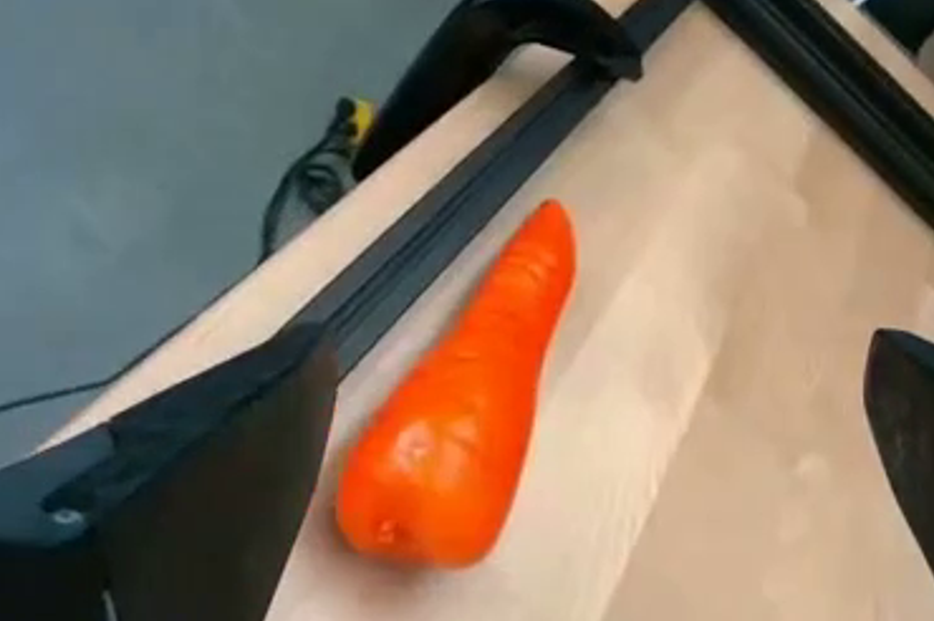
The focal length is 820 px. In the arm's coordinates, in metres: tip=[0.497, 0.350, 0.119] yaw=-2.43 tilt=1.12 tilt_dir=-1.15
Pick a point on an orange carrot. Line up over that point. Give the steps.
Orange carrot: pixel (463, 410)
Where the gripper would land: (308, 573)
Error right in the picture ≈ 0.022 m
Error up in the picture ≈ 0.034 m
Picture right, in the arm's axes = (cos(yaw), sin(yaw)) = (cos(-2.43), sin(-2.43)) = (-0.757, -0.653)
Picture up, in the arm's axes = (-sin(yaw), cos(yaw)) = (0.653, -0.757)
Move = error right · picture right + error up · picture up = 0.022 · (-0.757, -0.653) + 0.034 · (0.653, -0.757) = (0.006, -0.040) m
Goal = tip + move = (0.497, 0.350) + (0.006, -0.040) = (0.503, 0.310) m
Distance to move = √(0.006² + (-0.040)²) = 0.040 m
Lined up before the move (within 0.02 m)? 0.040 ≥ 0.02, so no
